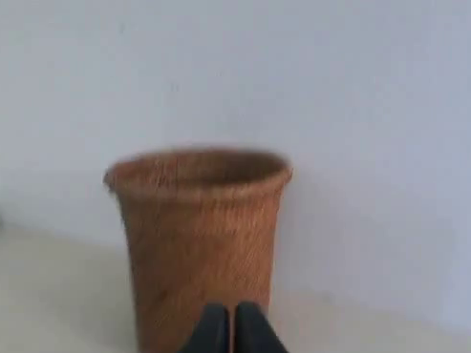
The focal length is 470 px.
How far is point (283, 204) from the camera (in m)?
0.764
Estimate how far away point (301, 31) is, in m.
0.654
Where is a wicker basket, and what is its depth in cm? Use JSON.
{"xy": [198, 205], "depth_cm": 53.8}
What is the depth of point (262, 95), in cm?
71.6
